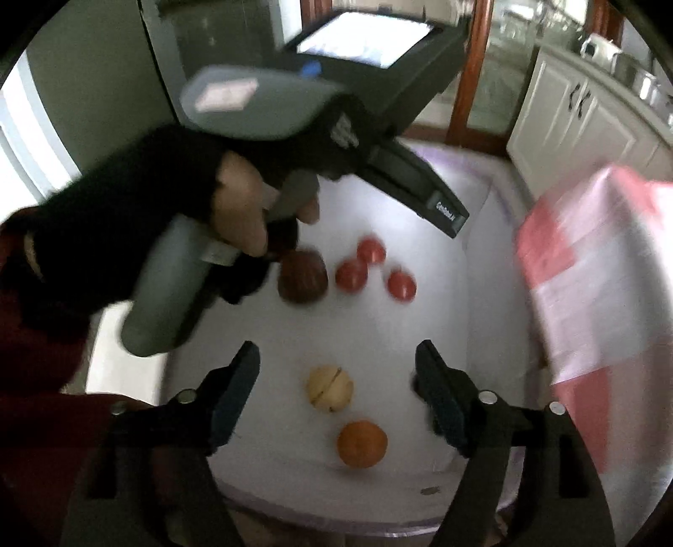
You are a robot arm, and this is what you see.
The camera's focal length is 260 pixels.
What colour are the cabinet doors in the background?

The cabinet doors are white.

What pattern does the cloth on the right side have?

Large checks

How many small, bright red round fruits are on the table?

Three

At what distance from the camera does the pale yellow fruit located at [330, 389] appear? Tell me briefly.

Roughly 22.0 centimeters from the viewpoint.

